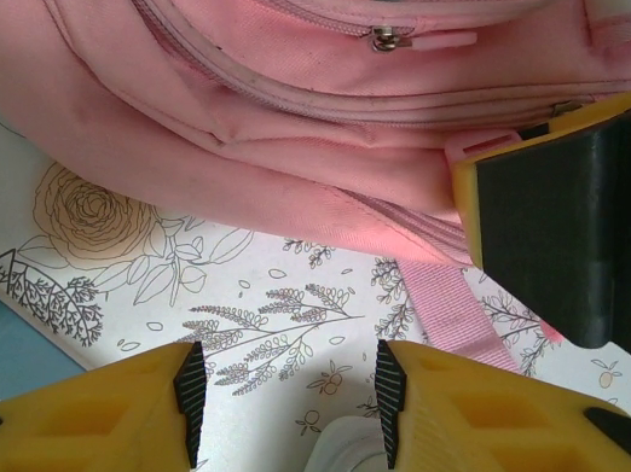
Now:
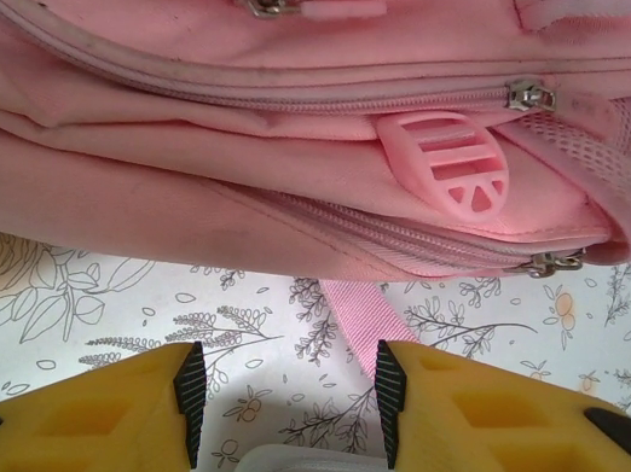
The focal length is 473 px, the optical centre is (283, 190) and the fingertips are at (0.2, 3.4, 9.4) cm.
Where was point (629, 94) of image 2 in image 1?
out of view
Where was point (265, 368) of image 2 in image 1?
[346, 345]
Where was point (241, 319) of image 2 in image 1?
[326, 297]
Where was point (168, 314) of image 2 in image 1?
[261, 288]
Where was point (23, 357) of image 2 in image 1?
[136, 318]
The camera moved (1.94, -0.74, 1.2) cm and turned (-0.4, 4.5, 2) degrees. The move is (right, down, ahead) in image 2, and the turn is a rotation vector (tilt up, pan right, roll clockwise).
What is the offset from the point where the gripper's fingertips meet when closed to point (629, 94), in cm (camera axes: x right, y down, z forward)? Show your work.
In image 1: out of view, so can't triangulate
Estimated depth ≈ 17.4 cm
Right of the camera ≈ 12.9 cm
Down from the camera ≈ -3.6 cm
Offset = (right, down, depth) - fingertips = (12.9, -3.6, 17.4) - (0.2, 3.4, 9.4) = (12.7, -7.0, 8.0) cm
Would the fingertips close on that exact spot? no
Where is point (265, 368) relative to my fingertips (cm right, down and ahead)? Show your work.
In image 1: (346, 345)
Lens distortion: small
Without the rotation = (346, 345) rotated by (0.4, -4.5, -2) degrees = (314, 339)
Parallax in x = 314 - 265 = 49 px
Pixels from centre = 314 - 283 = 31 px
Depth = (focal length · move right - pixels from centre · move ahead) / parallax = (473 · 1.94 - 31 · 1.2) / 49 = (917.62 - 37.2) / 49 = 880.42 / 49 = 18.0 cm
Right of the camera = (x - centre x) · depth / focal length = (265 - 283) · 18.0 / 473 = -0.7 cm
Down from the camera = (y - centre y) · depth / focal length = (368 - 190) · 18.0 / 473 = 6.8 cm
Offset = (right, down, depth) - fingertips = (-0.7, 6.8, 18.0) - (0.2, 3.4, 9.4) = (-0.9, 3.4, 8.6) cm
Would the fingertips close on that exact spot? no
